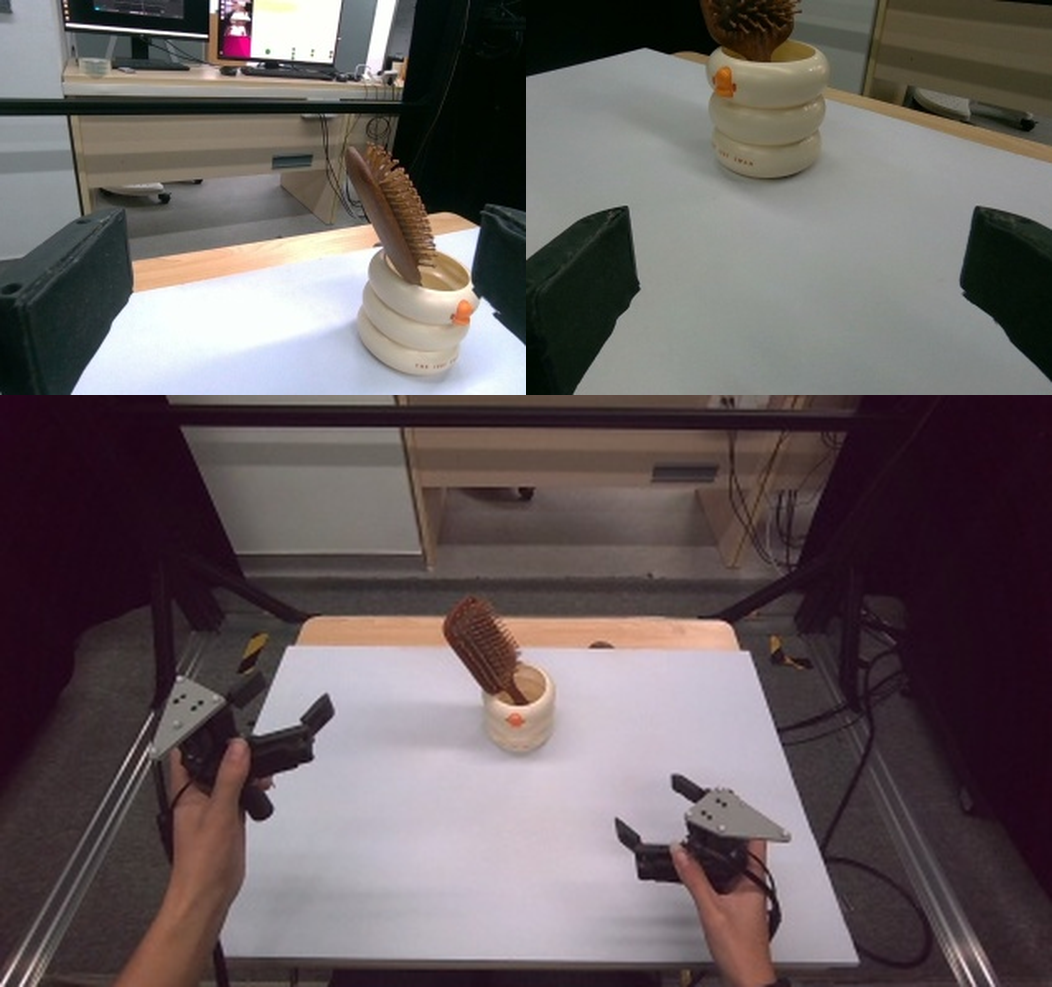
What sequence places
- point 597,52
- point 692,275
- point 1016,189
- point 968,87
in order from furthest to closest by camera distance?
point 968,87 > point 597,52 > point 1016,189 > point 692,275

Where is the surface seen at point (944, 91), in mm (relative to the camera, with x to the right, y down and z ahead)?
(588, -403, 1395)

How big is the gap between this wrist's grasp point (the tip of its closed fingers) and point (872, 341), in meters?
0.119

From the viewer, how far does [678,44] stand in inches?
48.44

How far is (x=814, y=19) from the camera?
4.944ft

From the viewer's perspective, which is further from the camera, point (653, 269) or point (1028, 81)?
point (1028, 81)

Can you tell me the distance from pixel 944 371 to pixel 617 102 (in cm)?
43.9

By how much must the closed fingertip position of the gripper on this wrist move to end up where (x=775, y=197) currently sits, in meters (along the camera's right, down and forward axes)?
(-0.013, -0.007, 0.185)

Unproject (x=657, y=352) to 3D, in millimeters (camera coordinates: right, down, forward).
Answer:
(-69, 81, 181)

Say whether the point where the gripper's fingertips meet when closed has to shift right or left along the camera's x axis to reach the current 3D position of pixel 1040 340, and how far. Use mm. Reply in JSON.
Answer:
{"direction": "right", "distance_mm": 49}

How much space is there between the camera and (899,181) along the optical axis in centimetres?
32.7

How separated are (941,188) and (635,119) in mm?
331

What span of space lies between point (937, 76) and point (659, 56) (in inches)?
44.18

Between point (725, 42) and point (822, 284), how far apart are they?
0.205 meters

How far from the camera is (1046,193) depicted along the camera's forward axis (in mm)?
324

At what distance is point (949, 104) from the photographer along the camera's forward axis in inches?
73.18

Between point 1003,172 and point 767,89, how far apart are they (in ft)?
0.793

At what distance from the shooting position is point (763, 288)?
220mm

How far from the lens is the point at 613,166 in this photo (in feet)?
1.049

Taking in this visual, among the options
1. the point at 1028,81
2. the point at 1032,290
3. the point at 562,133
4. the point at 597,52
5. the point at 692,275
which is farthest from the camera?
the point at 1028,81

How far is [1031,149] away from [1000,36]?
3.246ft

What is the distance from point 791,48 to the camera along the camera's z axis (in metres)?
0.312

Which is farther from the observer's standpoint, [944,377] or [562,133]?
[562,133]

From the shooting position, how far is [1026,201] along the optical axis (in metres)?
0.312

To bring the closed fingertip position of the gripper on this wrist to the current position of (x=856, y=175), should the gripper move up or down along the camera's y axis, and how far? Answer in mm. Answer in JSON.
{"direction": "up", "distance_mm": 27}

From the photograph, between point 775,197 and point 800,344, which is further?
point 775,197

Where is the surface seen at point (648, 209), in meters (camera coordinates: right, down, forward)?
(-0.110, 0.010, 0.273)
